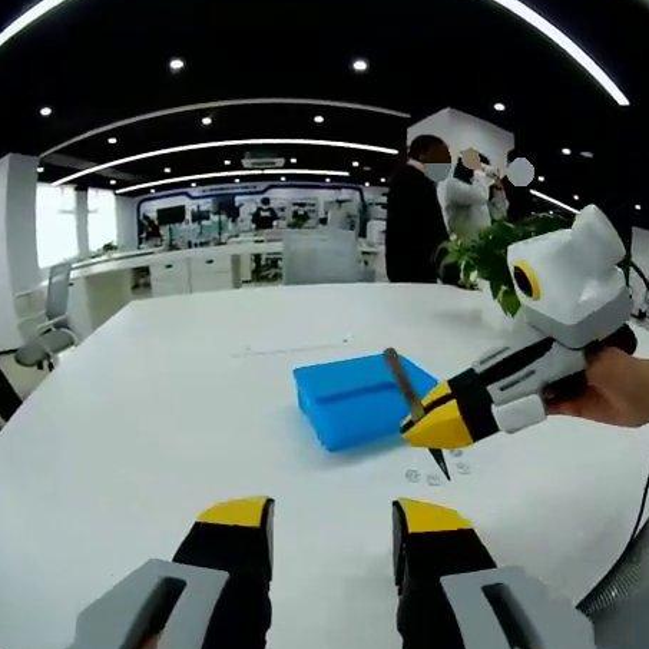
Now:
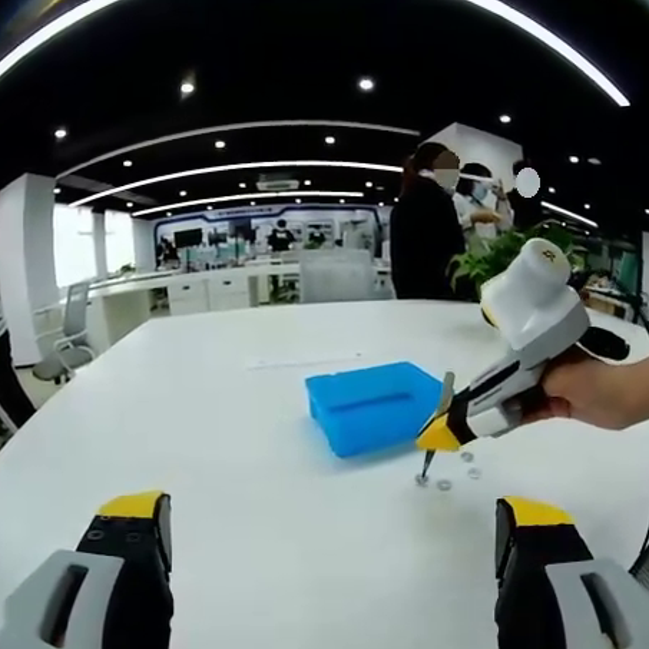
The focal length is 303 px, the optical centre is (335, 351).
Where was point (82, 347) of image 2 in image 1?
[64, 330]
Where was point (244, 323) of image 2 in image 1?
[229, 306]
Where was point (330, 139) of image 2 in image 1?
[319, 118]
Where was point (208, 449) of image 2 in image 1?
[197, 442]
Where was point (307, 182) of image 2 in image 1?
[293, 160]
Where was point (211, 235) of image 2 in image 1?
[194, 212]
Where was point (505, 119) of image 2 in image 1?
[499, 107]
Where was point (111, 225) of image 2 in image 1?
[93, 203]
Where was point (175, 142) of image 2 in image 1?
[161, 119]
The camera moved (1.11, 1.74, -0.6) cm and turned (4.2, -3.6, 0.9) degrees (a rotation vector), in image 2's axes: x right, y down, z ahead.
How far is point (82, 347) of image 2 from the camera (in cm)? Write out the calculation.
Match in image 1: (64, 330)
Lens distortion: too large to triangulate
Depth ~ 154.5 cm
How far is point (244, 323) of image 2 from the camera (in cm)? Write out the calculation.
Match in image 1: (229, 306)
Lens distortion: small
Corrected for the turn = (229, 306) rotated by (-4.2, 3.6, -0.9) degrees = (250, 331)
Disparity in y = 331 - 323 = 8 px, too small to triangulate
Depth ~ 89.5 cm
